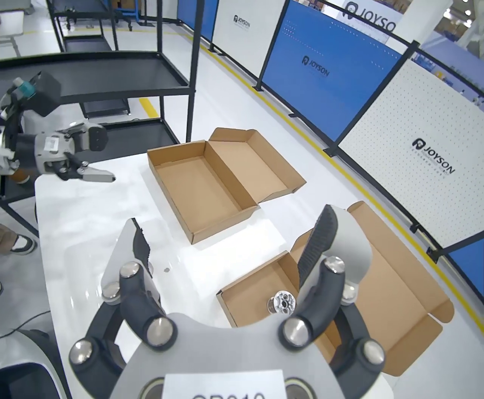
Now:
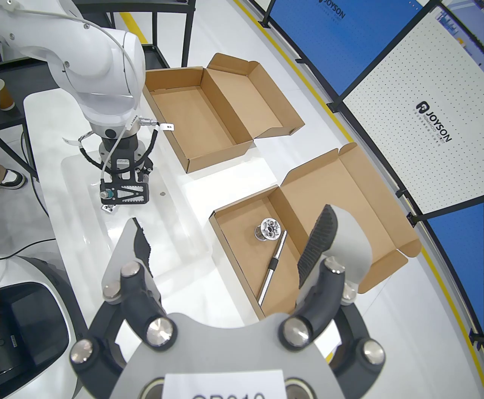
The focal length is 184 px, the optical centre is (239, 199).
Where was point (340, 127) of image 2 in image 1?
[340, 169]
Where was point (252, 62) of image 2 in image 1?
[250, 130]
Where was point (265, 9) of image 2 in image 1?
[258, 76]
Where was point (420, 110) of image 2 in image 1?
[417, 147]
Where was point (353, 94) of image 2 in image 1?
[348, 139]
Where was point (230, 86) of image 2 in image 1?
[231, 154]
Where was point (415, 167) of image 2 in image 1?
[425, 202]
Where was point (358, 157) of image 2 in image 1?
[367, 213]
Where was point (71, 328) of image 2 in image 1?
out of view
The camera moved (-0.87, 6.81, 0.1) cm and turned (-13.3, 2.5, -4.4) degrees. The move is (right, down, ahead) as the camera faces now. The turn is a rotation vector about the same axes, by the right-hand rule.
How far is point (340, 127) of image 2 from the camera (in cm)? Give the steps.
In image 1: (340, 169)
Lens distortion: small
Without the rotation = (340, 169) rotated by (13.3, -2.5, 4.4) degrees = (339, 132)
Disparity in y = 132 - 127 = 5 px, too small to triangulate
Depth by eye ≈ 153.8 cm
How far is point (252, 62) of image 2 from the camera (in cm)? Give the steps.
In image 1: (250, 130)
Lens distortion: too large to triangulate
Depth by eye ≈ 63.3 cm
